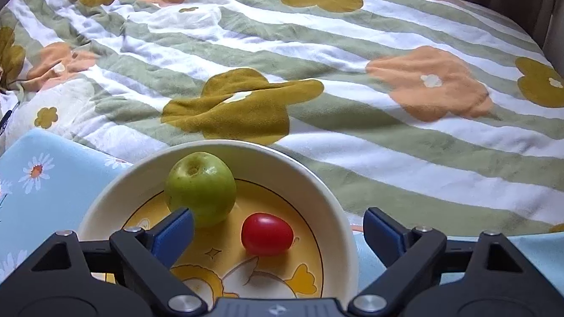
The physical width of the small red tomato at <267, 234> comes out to 3.6 centimeters.
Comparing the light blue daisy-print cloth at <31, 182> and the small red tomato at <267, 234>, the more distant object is the light blue daisy-print cloth.
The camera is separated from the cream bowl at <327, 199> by 20.8 centimeters.
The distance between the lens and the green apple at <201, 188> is 20.2 centimeters.
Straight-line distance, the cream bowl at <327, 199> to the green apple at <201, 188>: 8.4 centimeters.
